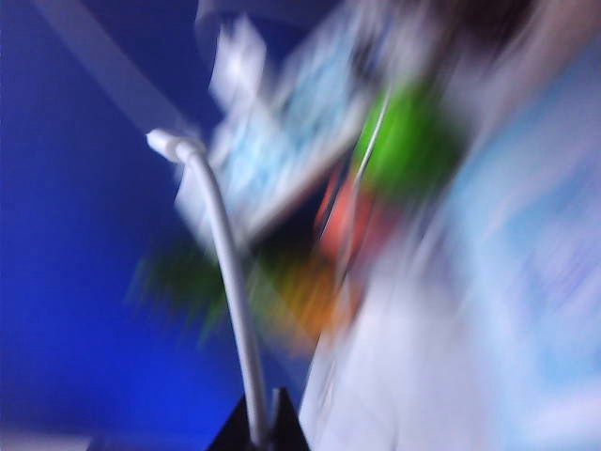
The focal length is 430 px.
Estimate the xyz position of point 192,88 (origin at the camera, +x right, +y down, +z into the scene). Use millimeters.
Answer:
(-126, -150, 475)

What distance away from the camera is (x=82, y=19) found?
0.432 metres

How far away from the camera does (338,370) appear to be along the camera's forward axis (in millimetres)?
463

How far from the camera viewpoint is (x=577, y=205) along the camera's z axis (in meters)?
0.194

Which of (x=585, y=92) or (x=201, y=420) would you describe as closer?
(x=585, y=92)

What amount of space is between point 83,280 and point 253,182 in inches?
7.83

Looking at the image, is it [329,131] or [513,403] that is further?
[329,131]

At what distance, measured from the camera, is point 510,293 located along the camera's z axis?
21.7 centimetres

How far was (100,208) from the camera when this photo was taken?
1.432ft

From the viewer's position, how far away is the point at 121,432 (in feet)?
1.553

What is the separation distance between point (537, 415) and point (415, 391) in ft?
0.506

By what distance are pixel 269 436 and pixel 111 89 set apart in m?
0.445

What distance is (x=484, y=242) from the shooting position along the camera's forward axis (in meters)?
0.240

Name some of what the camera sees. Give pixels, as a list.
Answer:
- white cable (231, 281)

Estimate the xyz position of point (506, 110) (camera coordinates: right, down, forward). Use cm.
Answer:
(14.3, -8.1, 30.7)

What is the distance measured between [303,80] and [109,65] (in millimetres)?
201

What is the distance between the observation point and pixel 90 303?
438 millimetres
